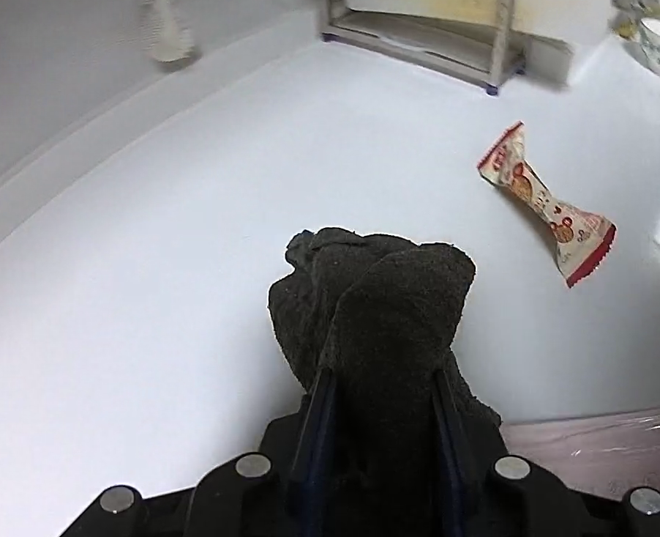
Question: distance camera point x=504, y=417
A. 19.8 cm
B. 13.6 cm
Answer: A

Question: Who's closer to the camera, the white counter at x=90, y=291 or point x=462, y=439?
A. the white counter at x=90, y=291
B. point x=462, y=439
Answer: B

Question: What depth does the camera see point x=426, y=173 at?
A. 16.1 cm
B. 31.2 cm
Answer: B

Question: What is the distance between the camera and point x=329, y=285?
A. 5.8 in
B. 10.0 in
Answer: A

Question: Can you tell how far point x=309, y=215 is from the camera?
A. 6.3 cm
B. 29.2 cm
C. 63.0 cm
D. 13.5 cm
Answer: B

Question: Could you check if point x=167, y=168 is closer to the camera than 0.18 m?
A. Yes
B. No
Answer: B

